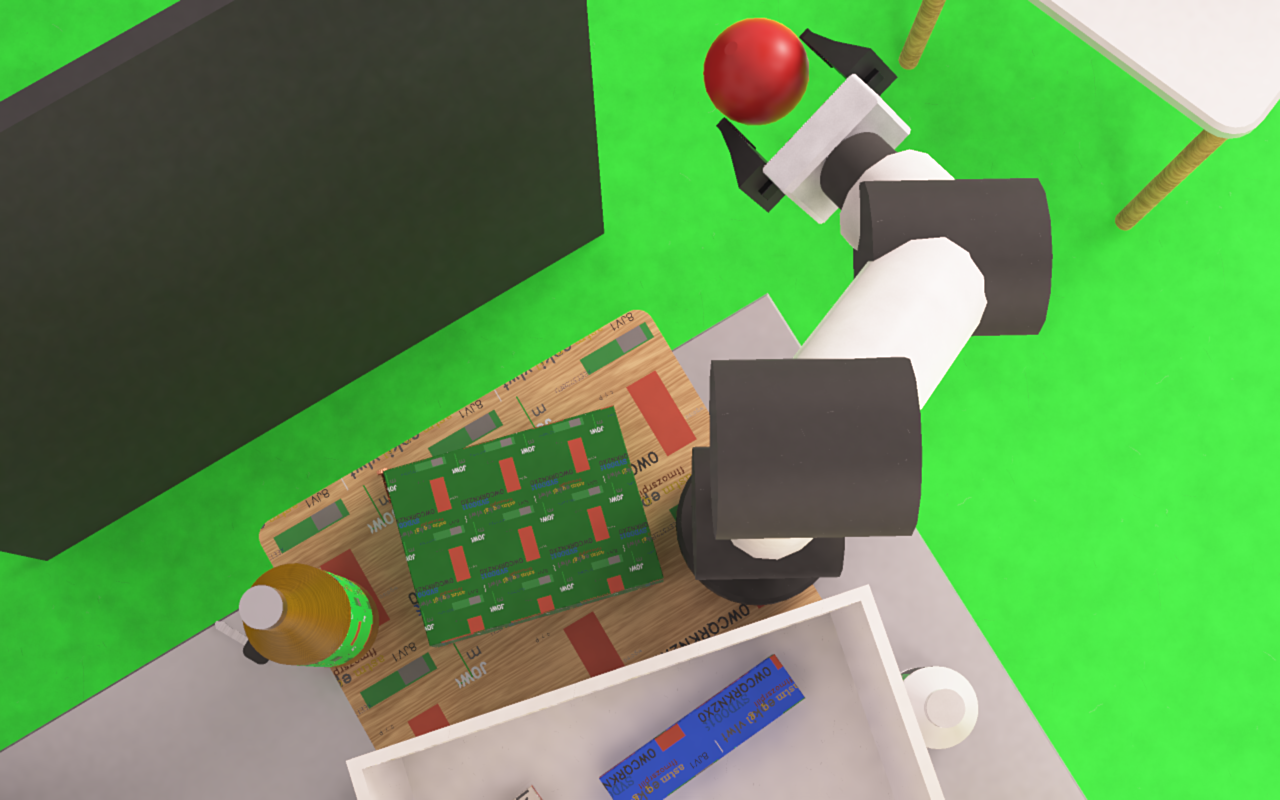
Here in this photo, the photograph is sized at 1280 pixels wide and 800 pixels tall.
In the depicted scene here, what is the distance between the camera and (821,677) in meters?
1.513

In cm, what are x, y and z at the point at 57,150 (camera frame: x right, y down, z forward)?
(-43.4, -18.6, 133.2)

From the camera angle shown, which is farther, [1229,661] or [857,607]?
[1229,661]

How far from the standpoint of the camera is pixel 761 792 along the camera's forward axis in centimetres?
149.8

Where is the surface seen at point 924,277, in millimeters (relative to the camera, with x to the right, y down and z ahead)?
(176, -76, 1110)

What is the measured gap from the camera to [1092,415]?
246.7cm

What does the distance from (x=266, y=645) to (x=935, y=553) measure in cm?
131.3

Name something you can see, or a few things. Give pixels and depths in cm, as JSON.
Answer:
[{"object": "bottle", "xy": [941, 705], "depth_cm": 138.2}]

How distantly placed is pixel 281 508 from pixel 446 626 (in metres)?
1.039

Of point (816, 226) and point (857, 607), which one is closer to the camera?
point (857, 607)

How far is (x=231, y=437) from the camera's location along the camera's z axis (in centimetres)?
238.3

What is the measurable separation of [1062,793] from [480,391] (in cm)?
117.9

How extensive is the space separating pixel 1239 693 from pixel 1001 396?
1.668ft

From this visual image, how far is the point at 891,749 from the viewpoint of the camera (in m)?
1.413

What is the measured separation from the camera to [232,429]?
234.8cm

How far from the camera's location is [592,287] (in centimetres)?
249.6

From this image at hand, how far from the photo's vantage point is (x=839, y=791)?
1.498m

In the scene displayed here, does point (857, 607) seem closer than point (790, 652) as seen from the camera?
Yes
